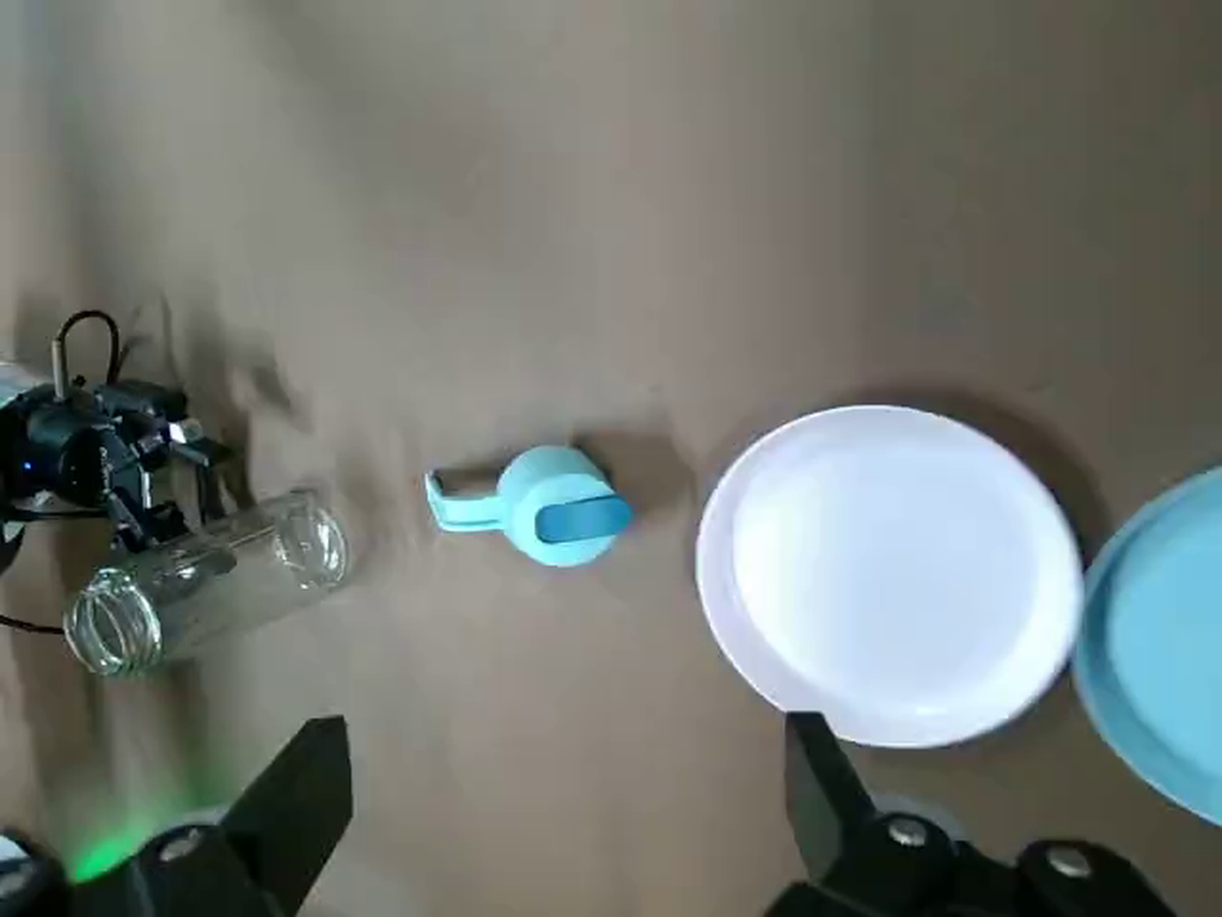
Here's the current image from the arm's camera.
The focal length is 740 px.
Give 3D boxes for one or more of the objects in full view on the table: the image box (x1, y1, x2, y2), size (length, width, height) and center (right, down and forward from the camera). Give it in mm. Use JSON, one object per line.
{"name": "light blue cup", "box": [424, 445, 632, 567], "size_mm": [119, 56, 70], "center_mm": [-43, 19, 426]}

